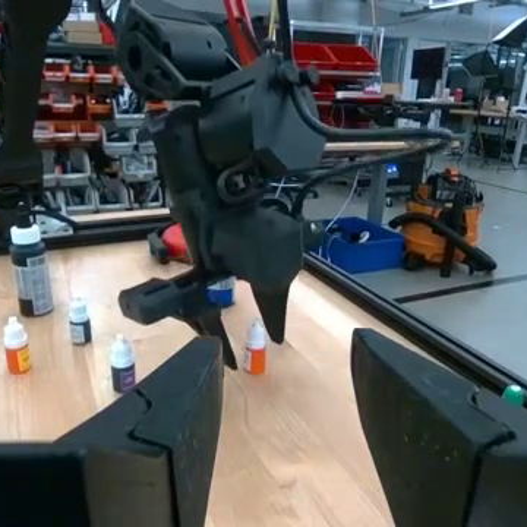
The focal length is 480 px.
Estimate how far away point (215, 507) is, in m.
0.28
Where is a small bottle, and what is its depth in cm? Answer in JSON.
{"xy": [13, 331], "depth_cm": 40.1}
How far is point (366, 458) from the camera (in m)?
0.32
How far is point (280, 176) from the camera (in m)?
0.31
